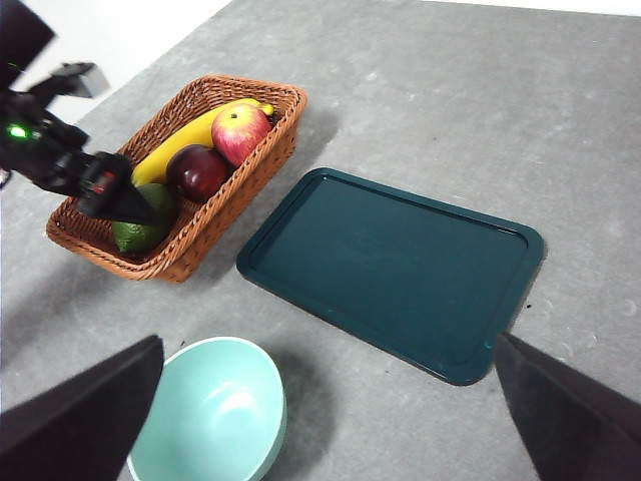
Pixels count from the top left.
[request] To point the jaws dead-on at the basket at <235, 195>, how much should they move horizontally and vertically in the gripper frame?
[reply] left 9.9 centimetres, down 6.0 centimetres
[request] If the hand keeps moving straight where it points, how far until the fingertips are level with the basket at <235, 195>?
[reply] about 36.4 centimetres
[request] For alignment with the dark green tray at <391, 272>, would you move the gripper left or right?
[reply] right
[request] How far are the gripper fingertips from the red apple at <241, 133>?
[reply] about 41.5 centimetres
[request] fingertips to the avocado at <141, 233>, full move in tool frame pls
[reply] left 19.5 centimetres, down 9.4 centimetres, forward 34.0 centimetres
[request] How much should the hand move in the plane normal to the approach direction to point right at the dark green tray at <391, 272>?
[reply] right 5.8 centimetres, down 10.9 centimetres
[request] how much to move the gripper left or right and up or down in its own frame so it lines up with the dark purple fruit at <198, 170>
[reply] left 14.1 centimetres, down 3.6 centimetres
